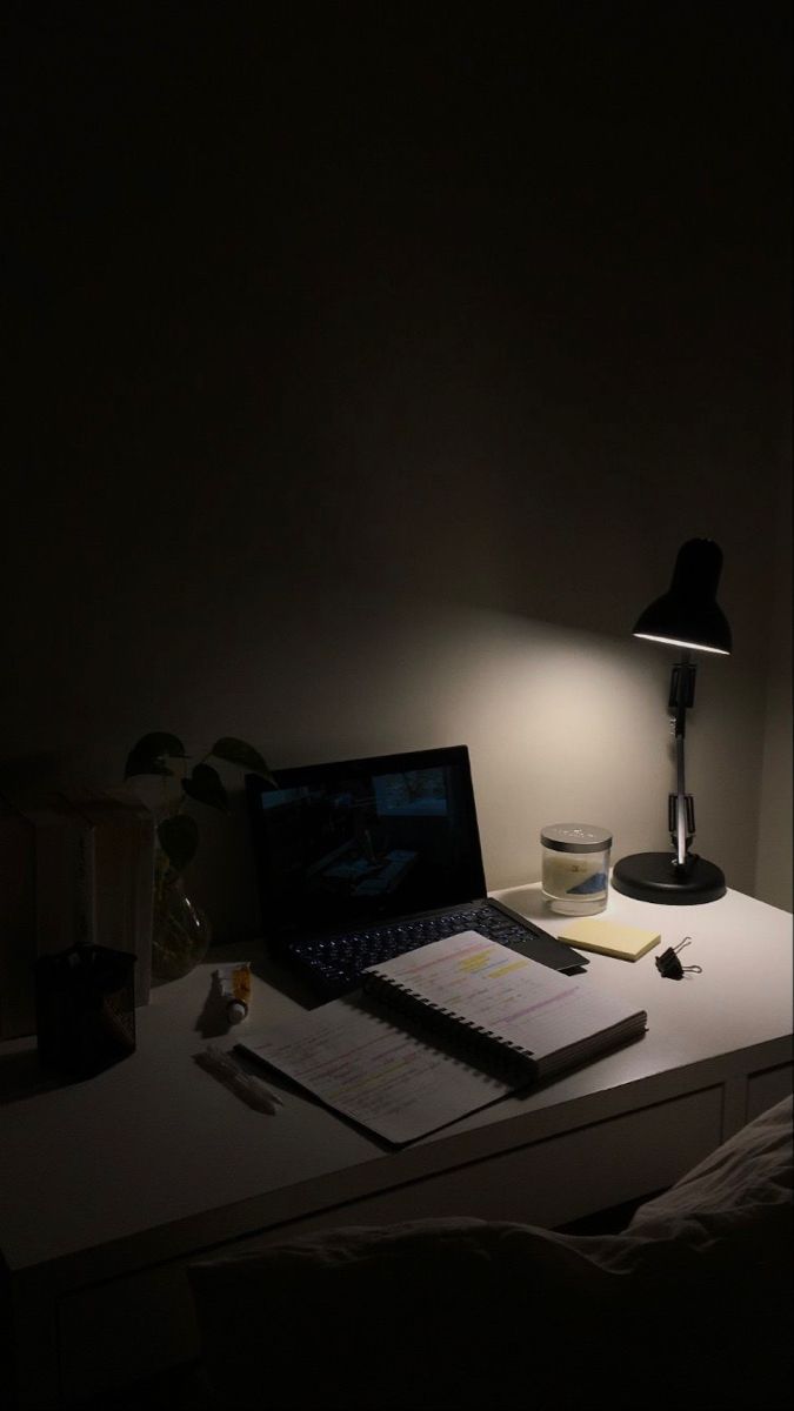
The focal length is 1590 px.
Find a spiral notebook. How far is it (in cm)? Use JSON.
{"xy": [444, 1036], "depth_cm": 142.0}
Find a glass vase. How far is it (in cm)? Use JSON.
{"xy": [175, 925], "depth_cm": 155.5}
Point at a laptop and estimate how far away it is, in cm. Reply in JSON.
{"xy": [377, 867], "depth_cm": 166.8}
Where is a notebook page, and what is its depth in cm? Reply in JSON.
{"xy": [504, 994], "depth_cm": 146.1}
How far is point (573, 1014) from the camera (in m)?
1.427
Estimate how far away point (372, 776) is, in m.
1.679
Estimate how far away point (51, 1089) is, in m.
1.350
